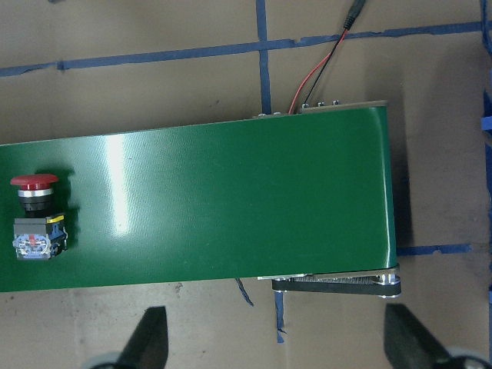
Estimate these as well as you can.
The straight-line distance between the gripper tips and the red cap is 11.1 inches.
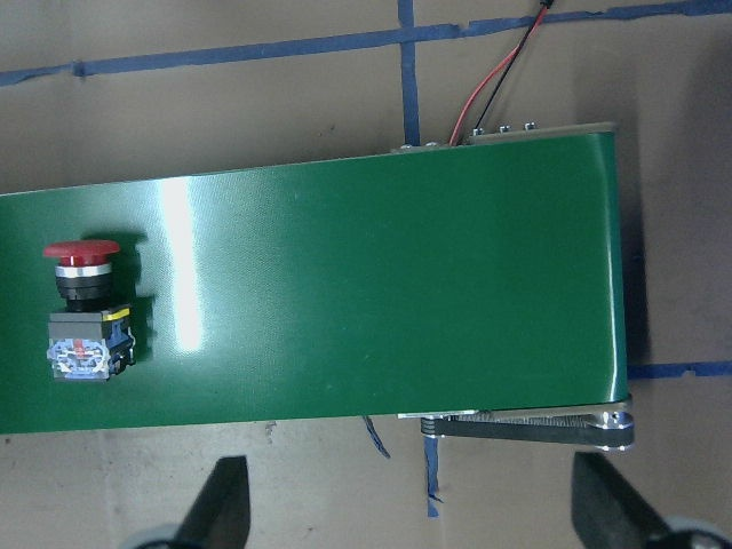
The straight-line distance between the gripper tips and the red cap is 9.4 inches.
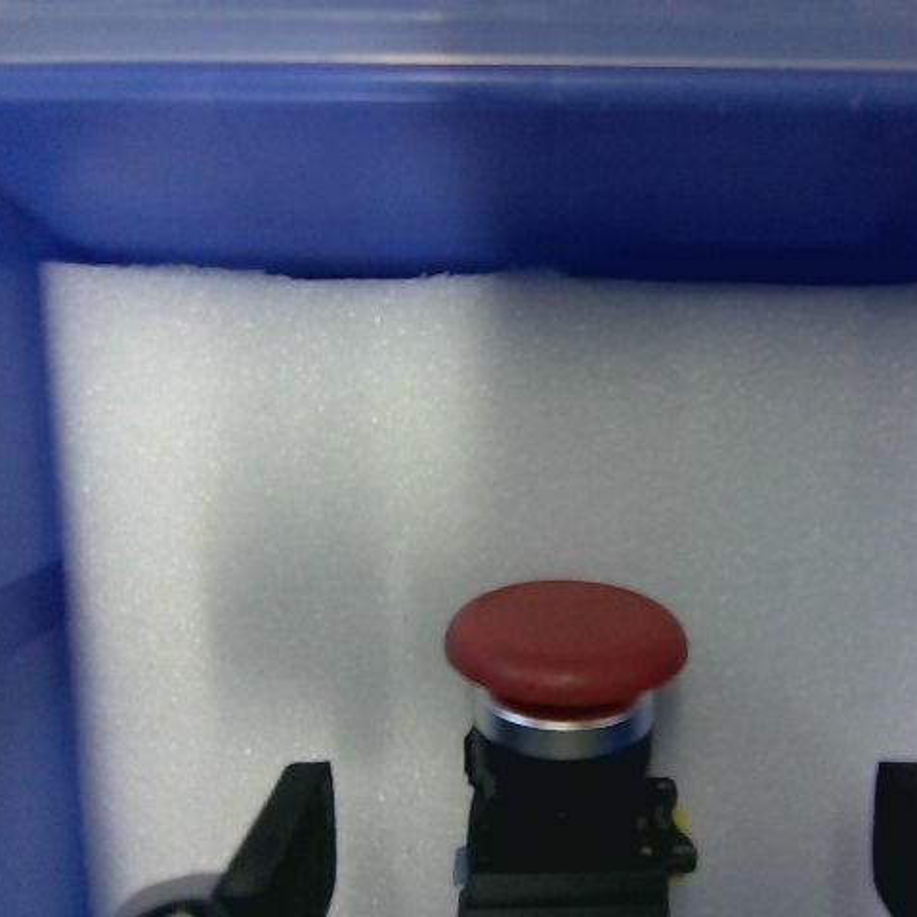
The straight-line distance between the gripper tips and the red cap is 1.7 inches.
